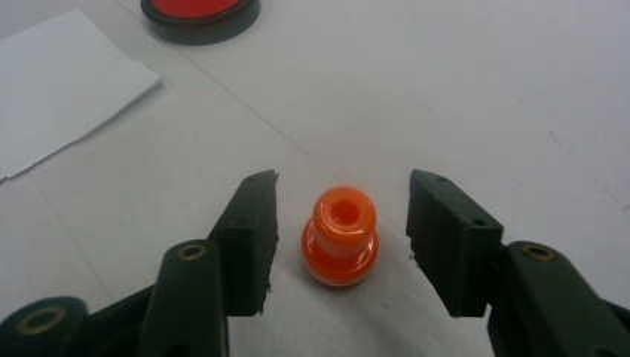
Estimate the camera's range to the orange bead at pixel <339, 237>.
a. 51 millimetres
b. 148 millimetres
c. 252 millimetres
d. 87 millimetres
d
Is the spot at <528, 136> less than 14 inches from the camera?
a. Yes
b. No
a
